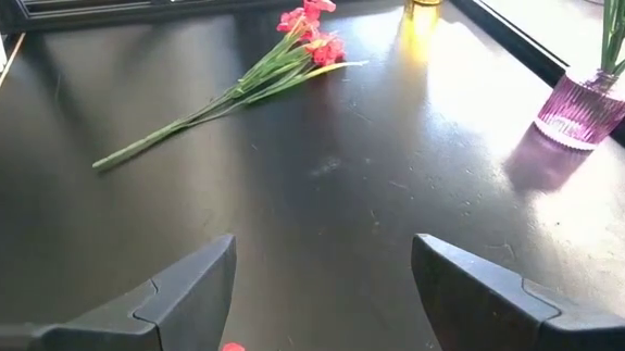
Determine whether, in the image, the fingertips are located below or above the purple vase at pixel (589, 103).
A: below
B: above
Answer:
A
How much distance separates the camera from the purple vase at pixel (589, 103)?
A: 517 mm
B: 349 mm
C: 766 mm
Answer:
B
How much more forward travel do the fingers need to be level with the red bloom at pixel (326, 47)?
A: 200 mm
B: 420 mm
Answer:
B
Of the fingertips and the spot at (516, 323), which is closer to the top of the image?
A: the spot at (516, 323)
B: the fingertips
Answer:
B
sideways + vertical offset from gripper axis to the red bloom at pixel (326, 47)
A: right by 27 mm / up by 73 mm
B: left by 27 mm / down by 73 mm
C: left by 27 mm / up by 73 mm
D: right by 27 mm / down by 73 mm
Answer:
A
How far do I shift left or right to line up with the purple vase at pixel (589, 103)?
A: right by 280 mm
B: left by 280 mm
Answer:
A
